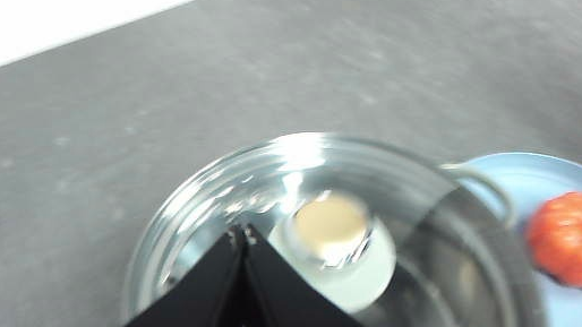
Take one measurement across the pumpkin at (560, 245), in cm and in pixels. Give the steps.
Physical size ≈ 7.0 cm
Edge pixels: (560, 196), (560, 282)
Size in pixels = 282 - 196 = 86 px
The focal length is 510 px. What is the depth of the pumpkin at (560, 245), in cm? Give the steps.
Depth = focal length × physical size / size in pixels = 510 × 7.0 / 86 = 41.5 cm
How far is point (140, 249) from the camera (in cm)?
33.9
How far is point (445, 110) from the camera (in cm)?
59.1
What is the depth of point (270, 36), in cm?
72.1
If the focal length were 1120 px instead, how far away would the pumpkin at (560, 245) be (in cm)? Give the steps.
Depth = focal length × physical size / size in pixels = 1120 × 7.0 / 86 = 91.2 cm
